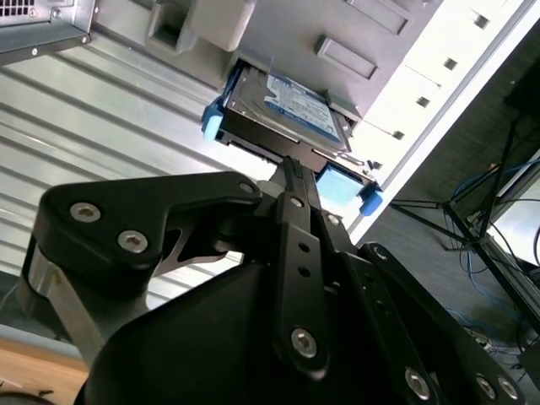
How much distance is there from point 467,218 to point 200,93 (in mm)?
1343

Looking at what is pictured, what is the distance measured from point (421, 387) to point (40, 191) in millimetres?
455

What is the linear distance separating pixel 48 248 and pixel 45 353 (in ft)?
3.196

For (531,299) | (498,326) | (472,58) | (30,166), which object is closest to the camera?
(472,58)

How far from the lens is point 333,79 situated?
314mm

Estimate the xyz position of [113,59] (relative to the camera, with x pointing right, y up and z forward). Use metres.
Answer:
(-0.149, 0.135, 0.318)

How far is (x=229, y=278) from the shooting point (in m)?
0.081

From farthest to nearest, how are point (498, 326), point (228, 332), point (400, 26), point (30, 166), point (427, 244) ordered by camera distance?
point (498, 326), point (427, 244), point (30, 166), point (400, 26), point (228, 332)

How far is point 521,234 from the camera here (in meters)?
1.247

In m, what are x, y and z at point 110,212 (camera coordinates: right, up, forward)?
(-0.037, -0.003, 0.077)

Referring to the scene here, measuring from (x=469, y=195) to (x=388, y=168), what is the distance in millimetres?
1120

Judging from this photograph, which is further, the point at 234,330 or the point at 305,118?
the point at 305,118

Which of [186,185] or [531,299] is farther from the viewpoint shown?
[531,299]

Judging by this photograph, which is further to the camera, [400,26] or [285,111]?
[400,26]

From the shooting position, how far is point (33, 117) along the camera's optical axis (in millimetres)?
351

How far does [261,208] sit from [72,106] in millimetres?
321

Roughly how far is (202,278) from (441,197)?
46.73 inches

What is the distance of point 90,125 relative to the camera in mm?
353

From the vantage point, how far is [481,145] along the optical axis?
121.7 centimetres

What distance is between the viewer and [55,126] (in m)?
0.355

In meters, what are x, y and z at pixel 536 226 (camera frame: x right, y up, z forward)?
(0.992, -0.096, 1.226)

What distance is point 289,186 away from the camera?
137 mm

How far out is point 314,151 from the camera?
0.647ft
